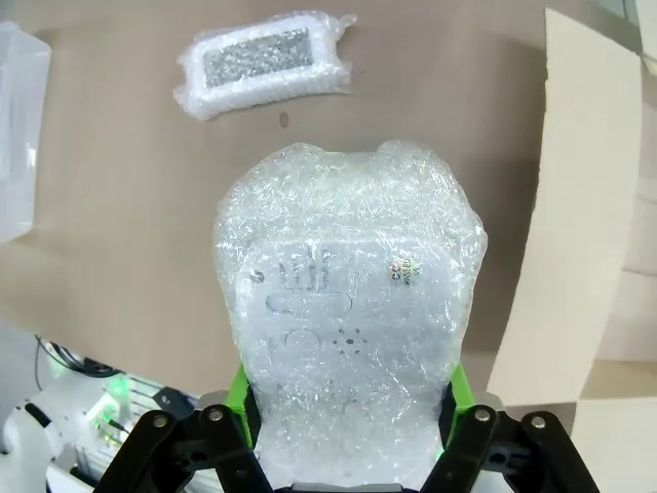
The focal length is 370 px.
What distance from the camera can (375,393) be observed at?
11.5 centimetres

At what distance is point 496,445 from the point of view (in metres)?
0.09

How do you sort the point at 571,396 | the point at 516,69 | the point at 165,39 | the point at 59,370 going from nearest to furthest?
the point at 571,396, the point at 516,69, the point at 165,39, the point at 59,370

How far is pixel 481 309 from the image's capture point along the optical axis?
1.292ft

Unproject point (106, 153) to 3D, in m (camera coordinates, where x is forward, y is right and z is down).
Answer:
(0.404, -0.283, -0.130)

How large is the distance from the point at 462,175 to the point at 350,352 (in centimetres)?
31.4

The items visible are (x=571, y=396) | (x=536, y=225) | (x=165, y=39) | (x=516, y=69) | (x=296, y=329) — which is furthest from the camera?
(x=165, y=39)

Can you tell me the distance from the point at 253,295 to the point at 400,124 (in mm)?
316

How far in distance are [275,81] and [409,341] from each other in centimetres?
29.7

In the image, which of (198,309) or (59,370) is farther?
(59,370)

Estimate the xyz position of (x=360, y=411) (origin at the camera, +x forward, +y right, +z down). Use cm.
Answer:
(11.9, 1.1, 5.3)

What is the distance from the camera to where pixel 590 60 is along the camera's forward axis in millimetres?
223

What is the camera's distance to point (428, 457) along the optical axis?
126mm

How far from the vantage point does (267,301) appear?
4.04 inches

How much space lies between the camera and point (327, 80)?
327 millimetres

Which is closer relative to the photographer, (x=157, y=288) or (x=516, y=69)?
(x=516, y=69)

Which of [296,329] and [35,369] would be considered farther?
[35,369]

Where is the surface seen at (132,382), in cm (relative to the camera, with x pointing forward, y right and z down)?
(63.8, -38.6, 25.1)

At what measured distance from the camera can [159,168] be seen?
1.316 ft

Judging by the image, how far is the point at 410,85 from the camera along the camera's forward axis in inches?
14.00

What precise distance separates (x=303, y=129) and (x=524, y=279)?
260mm

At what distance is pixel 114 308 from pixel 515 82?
0.57 meters

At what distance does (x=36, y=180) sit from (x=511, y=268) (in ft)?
2.13
